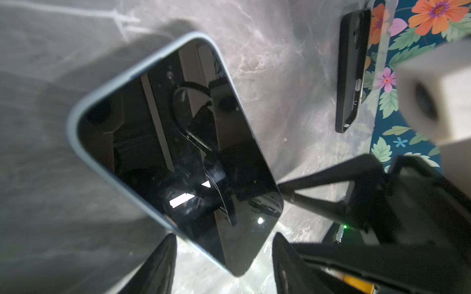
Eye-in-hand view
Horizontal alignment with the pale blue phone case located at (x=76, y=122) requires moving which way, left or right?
left
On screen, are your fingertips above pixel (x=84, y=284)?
yes
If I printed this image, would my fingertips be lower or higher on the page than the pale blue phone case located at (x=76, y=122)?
lower
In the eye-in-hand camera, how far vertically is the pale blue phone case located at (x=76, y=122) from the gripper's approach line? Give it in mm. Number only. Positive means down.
-68
